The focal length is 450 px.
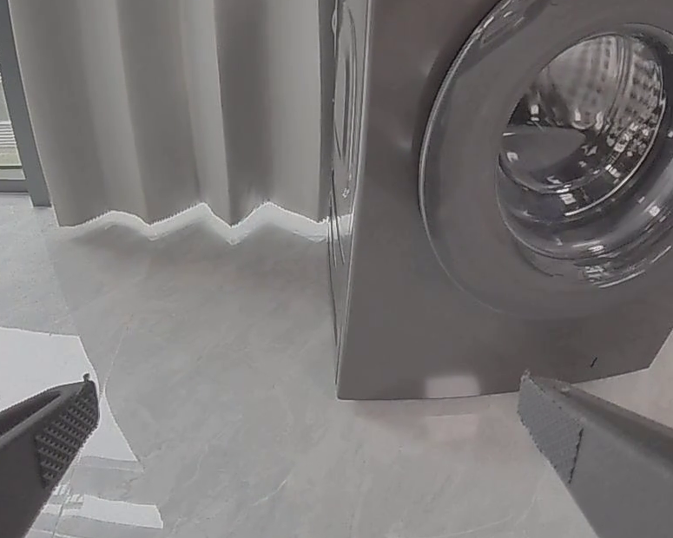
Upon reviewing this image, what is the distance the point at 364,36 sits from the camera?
38.9cm

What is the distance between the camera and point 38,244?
1008 millimetres

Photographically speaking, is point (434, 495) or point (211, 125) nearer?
point (434, 495)

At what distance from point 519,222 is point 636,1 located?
30.7cm

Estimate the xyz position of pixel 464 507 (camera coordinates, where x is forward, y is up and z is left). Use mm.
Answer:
(627, -347, -183)

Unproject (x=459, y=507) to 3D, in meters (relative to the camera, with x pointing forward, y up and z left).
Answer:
(0.628, -0.347, -0.177)

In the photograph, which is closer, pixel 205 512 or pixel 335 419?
pixel 205 512

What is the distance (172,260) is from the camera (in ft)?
3.313

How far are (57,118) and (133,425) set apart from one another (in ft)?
2.272

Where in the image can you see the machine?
(543, 103)

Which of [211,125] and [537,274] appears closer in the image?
[537,274]

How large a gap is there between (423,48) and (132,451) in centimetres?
68.6

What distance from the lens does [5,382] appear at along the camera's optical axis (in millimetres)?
700

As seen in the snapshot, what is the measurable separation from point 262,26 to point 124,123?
0.383 metres

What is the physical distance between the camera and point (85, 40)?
31.41 inches

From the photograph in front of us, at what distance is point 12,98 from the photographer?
0.913 meters

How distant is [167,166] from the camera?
3.332 feet

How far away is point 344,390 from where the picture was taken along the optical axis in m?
0.724
